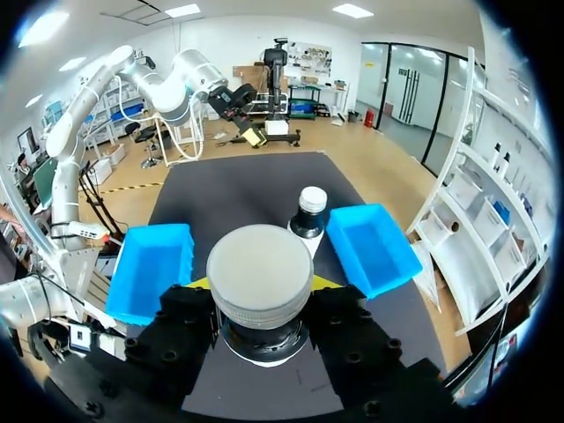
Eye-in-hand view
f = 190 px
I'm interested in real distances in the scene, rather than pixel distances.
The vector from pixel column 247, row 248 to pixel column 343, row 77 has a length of 5.2 metres.
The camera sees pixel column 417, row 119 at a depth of 2.5 metres.
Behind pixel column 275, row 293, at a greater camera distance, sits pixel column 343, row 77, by 3.6 metres.
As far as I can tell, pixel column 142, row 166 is 2.1 metres from the camera.
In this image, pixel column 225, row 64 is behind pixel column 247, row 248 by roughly 2.9 metres.
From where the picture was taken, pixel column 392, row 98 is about 2.9 metres away.
